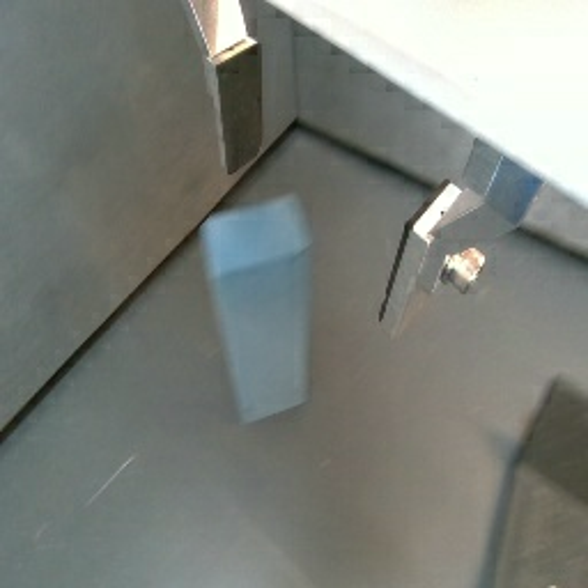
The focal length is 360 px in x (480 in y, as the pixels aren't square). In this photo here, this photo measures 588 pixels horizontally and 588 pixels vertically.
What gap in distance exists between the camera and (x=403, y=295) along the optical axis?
121 millimetres

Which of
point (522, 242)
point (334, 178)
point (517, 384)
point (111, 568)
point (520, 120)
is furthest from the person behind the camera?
point (334, 178)

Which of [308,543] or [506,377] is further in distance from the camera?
[506,377]

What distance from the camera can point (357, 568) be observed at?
178mm

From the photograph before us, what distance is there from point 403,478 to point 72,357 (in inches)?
8.65

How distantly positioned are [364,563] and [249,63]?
177 millimetres

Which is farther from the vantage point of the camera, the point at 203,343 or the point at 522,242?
the point at 522,242

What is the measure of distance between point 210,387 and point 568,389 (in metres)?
0.20

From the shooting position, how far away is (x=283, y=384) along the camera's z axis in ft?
0.67

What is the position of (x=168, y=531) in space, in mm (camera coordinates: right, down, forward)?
(-63, 93, 189)

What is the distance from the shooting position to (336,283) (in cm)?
26.8

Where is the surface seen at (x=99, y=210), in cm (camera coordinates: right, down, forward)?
(-13.1, -4.5, 24.9)

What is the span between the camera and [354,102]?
335 mm

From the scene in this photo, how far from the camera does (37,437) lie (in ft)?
0.71

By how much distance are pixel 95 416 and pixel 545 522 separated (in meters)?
0.25

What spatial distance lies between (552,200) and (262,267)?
25.3 centimetres

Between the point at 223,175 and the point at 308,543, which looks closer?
the point at 308,543

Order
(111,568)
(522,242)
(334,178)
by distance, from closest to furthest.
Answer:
(111,568) < (522,242) < (334,178)

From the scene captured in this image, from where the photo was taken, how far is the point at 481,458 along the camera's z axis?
0.20m

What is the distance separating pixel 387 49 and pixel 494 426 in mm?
196

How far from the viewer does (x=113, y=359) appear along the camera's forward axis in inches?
9.52

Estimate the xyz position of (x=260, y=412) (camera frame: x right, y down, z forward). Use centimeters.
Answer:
(-1.6, 5.2, 21.4)

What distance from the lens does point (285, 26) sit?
13.75 inches
